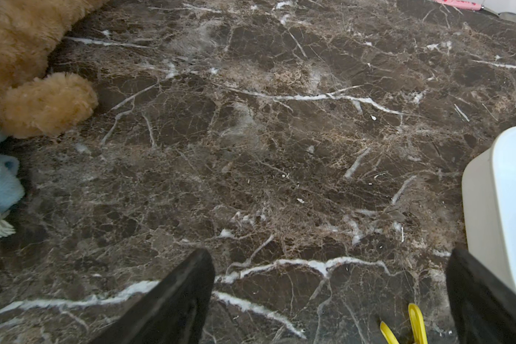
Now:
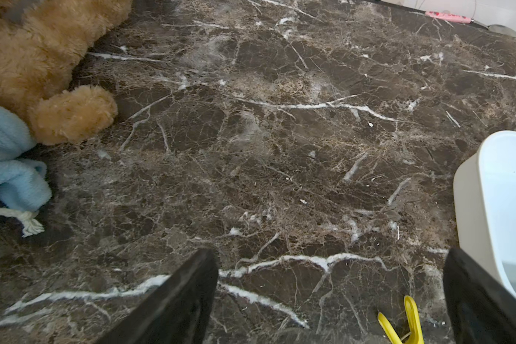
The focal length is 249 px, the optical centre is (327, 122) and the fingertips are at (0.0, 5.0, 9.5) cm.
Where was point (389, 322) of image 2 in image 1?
[392, 331]
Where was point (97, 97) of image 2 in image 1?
[73, 85]
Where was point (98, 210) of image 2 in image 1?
[77, 209]
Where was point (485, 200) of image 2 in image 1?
[499, 201]
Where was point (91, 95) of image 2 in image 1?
[66, 83]
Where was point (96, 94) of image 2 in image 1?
[72, 82]
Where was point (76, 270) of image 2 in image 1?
[51, 275]
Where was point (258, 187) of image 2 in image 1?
[252, 185]
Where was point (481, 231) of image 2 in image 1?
[494, 234]
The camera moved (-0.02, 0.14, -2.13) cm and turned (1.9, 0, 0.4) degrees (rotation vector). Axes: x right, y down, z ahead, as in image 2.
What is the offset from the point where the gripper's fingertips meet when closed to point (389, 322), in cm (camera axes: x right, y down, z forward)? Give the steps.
Same point in image 1: (392, 331)
Lens distortion: small
Corrected for the turn = (392, 331) rotated by (-1.9, 0, -0.4) degrees = (395, 345)
Shift in y = 345 - 322 = 23 px
Pixels from centre = 345 - 122 = 223 px
Depth = (focal length * move down - pixels from centre * move ahead) / shift = (249 * 0.14 - 223 * (-2.13)) / 23 = (34.86 - (-474.99)) / 23 = 509.85 / 23 = 22.2 cm
Right of the camera ≈ 5.6 cm
Down from the camera ≈ 16.8 cm
From the fingertips = (right, down, depth) - fingertips = (5.6, 16.8, 22.2) - (0.0, 5.0, 9.5) = (5.6, 11.8, 12.7) cm
Would closing now pinch that exact spot? no
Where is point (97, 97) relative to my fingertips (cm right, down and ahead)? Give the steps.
Same point in image 1: (73, 85)
Lens distortion: small
Corrected for the turn = (73, 85) rotated by (-1.9, 0, -0.4) degrees = (74, 95)
Shift in x = 74 - 97 = -23 px
Pixels from centre = 74 - 327 = -253 px
Depth = (focal length * move right - pixels from centre * move ahead) / shift = (249 * (-0.02) - (-253) * (-2.13)) / (-23) = (-4.98 - 538.89) / (-23) = -543.87 / (-23) = 23.6 cm
Right of the camera ≈ -21.9 cm
Down from the camera ≈ -2.2 cm
From the fingertips = (right, down, depth) - fingertips = (-21.9, -2.2, 23.6) - (0.0, 5.0, 9.5) = (-21.9, -7.2, 14.1) cm
Would closing now pinch that exact spot? no
